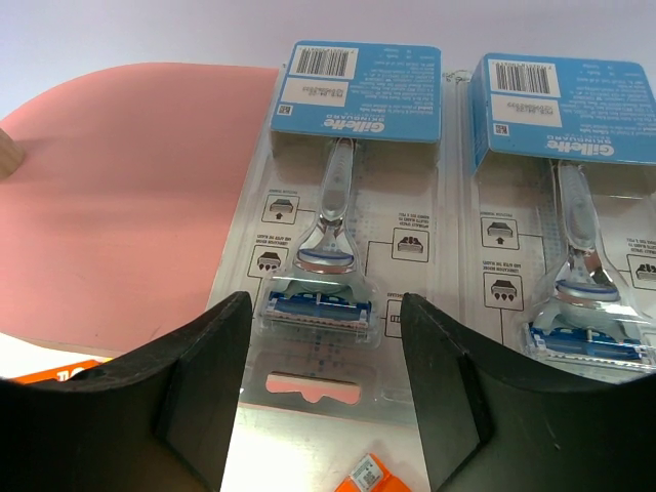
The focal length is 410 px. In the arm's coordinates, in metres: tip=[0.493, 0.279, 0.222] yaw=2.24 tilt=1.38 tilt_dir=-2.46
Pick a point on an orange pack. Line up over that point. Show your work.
Orange pack: at (370, 476)
Going straight down, the gripper lands at: (320, 307)
Error right in the picture ≈ 0.023 m
Error up in the picture ≈ -0.060 m
Picture right, in the arm's axes = (cos(yaw), sin(yaw)) = (cos(2.24), sin(2.24)) = (-0.620, 0.784)
Picture up, in the arm's axes = (-sin(yaw), cos(yaw)) = (-0.784, -0.620)
Move = error right × picture right + error up × picture up = 0.023 × (-0.620, 0.784) + (-0.060) × (-0.784, -0.620) = (0.033, 0.055) m
Goal = tip + move = (0.493, 0.279) + (0.033, 0.055) = (0.526, 0.334) m
Length of the move = √(0.033² + 0.055²) = 0.064 m
Lined up to begin with (within 0.02 m)? 0.064 ≥ 0.02, so no
